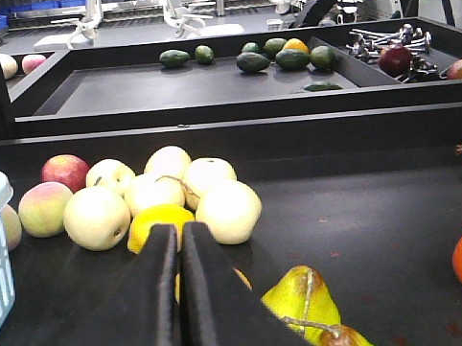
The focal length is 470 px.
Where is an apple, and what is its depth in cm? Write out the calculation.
Pixel: (97, 214)
Edge pixels: (73, 241), (119, 194)
Size in the image = √((119 - 73)² + (241 - 194)²) = 66 px
Actual size ≈ 8.2 cm
Distance from the camera = focal length · actual size / size in the image = 470 · 8.2 / 66 = 58.4 cm
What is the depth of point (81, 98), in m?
1.289
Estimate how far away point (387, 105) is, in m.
0.906
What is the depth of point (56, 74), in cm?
142.3
